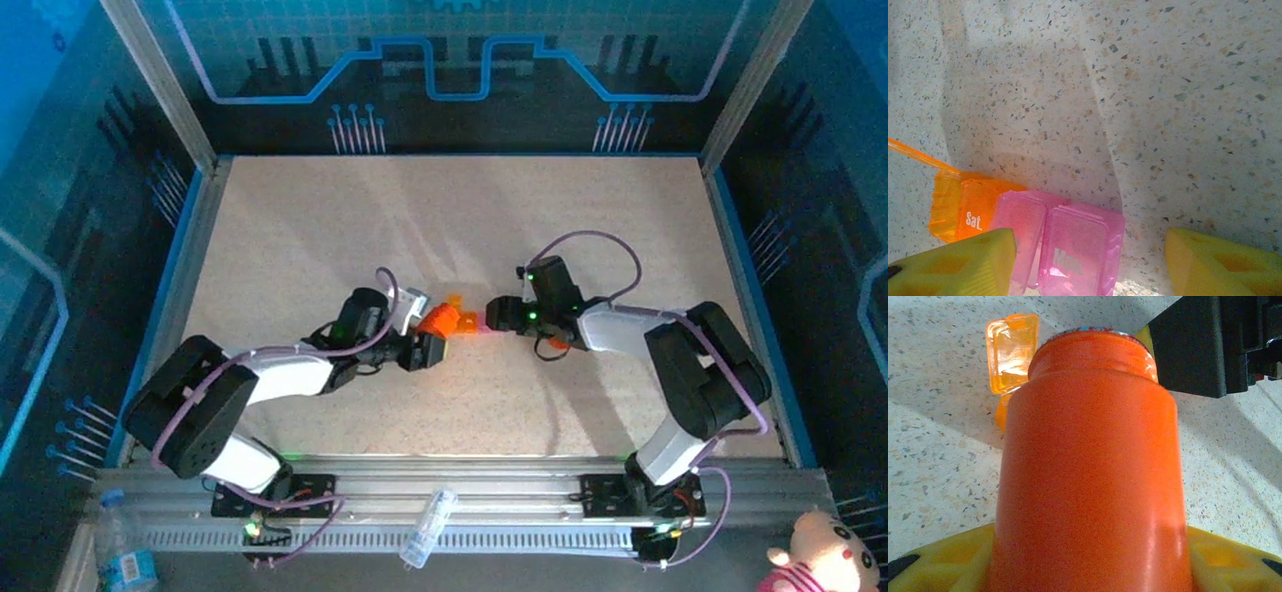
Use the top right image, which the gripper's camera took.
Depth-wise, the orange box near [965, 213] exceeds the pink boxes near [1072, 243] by three centimetres.
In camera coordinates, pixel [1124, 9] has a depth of eleven centimetres.
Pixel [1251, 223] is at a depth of nine centimetres.
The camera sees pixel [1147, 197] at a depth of ten centimetres.
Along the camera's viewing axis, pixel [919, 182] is nineteen centimetres out.
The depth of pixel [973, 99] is sixteen centimetres.
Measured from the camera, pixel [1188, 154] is ten centimetres away.
